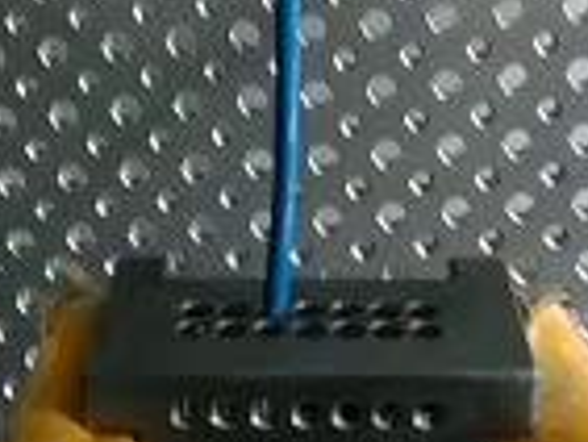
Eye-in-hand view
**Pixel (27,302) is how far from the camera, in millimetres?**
About 412 mm

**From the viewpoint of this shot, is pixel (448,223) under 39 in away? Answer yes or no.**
Yes

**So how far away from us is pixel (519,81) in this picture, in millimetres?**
About 381 mm

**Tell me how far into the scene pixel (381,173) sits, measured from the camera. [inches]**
About 15.3 in

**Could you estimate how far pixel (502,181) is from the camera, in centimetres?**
About 38.6 cm

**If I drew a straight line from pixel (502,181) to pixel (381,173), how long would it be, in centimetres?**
About 3.7 cm

